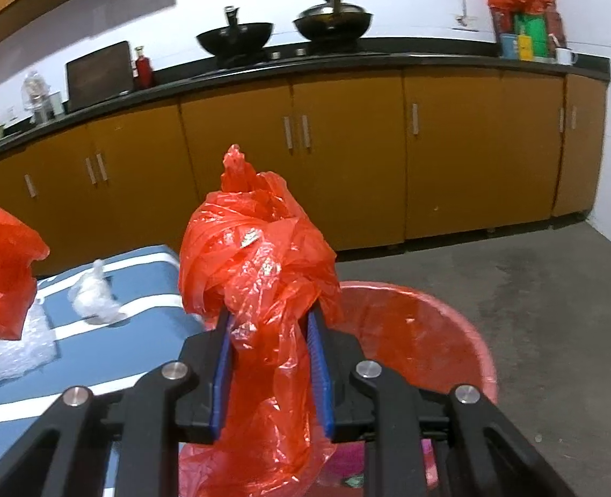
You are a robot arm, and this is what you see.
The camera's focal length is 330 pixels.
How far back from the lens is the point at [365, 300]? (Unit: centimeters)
Maybe 41.3 cm.
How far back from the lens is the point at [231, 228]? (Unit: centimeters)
Maybe 12.2 cm.
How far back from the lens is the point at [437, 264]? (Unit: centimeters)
Maybe 124.0 cm.
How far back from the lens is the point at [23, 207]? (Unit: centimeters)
Maybe 109.1 cm.
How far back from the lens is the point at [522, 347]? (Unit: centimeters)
Maybe 82.1 cm.
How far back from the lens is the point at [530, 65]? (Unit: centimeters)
Maybe 90.0 cm.
